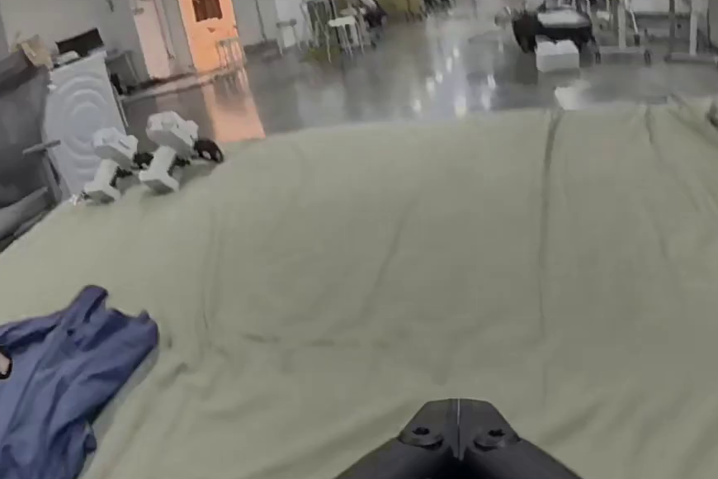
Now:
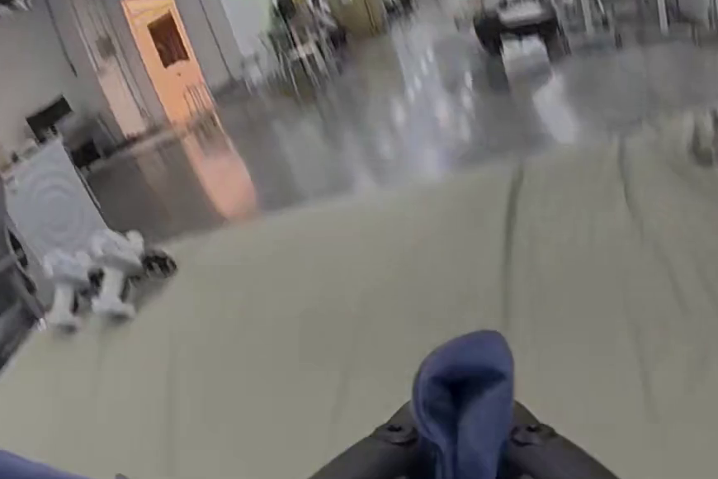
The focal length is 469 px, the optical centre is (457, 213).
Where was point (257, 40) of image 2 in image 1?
[296, 6]
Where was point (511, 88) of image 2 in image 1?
[539, 82]
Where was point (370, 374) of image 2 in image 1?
[424, 228]
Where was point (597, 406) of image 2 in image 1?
[624, 258]
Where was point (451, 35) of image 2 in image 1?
[487, 31]
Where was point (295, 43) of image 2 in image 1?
[334, 14]
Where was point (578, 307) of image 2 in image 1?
[607, 199]
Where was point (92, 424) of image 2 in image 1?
[131, 264]
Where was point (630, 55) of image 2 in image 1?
[655, 71]
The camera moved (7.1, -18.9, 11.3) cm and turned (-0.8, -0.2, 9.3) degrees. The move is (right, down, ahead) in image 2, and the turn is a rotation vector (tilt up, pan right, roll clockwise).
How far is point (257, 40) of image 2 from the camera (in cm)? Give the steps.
Same point in image 1: (296, 6)
Lens distortion: too large to triangulate
Depth by eye ≈ 656.1 cm
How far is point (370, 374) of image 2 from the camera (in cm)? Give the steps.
Same point in image 1: (424, 228)
Lens distortion: too large to triangulate
Depth by eye ≈ 58.3 cm
